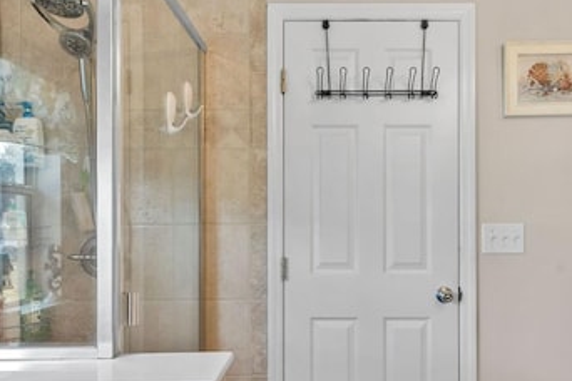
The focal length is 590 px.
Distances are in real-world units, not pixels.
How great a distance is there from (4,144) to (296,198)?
1265mm

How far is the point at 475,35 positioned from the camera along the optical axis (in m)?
2.49

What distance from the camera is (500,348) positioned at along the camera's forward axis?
95.0 inches

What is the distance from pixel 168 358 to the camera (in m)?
1.21

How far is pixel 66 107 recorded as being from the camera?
4.73 ft

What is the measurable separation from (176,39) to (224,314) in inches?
43.8

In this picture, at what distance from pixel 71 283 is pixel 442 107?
1.70 meters

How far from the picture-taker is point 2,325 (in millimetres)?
1331

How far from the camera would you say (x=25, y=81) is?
150 cm

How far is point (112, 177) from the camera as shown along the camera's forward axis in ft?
4.35

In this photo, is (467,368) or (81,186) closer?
(81,186)

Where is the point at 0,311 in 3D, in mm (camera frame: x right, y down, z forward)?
(-640, 275, 1353)

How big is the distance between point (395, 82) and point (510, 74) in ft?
1.57

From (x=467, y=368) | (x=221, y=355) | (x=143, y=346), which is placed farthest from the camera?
(x=467, y=368)

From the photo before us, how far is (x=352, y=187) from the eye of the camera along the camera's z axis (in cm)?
248

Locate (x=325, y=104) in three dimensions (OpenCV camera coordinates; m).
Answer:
(0.17, -0.36, 2.51)

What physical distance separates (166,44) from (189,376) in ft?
4.00

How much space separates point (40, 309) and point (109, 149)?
39 cm

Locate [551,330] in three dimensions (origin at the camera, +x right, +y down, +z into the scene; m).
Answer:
(1.12, 0.59, 2.41)

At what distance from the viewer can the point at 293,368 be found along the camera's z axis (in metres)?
2.44

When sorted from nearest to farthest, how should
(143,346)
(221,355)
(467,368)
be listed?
(221,355), (143,346), (467,368)
